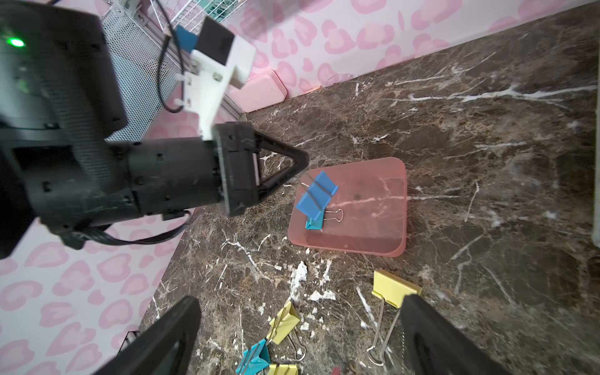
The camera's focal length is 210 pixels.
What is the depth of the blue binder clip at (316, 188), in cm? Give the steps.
True size ≈ 5.3 cm
Edge pixels: (302, 212), (326, 174)
Apparent size = √((326 − 302)² + (212 − 174)²) = 45 px
Distance from the camera = focal length × true size ÷ apparent size = 210 × 5.3 ÷ 45 = 24.7 cm
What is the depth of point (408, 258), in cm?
27.4
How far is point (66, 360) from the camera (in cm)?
50.6
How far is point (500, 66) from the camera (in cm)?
31.2
